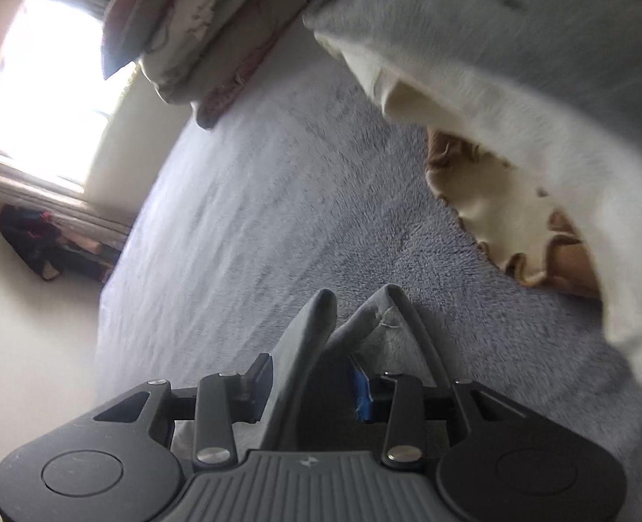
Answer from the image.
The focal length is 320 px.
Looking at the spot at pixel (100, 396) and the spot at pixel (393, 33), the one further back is the spot at pixel (100, 396).
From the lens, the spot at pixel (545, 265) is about 0.102 meters away.
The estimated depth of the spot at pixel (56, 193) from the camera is 2.032 meters.
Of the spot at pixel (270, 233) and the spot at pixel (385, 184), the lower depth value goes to the spot at pixel (385, 184).
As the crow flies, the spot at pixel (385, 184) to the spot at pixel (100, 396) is 1.381 meters.
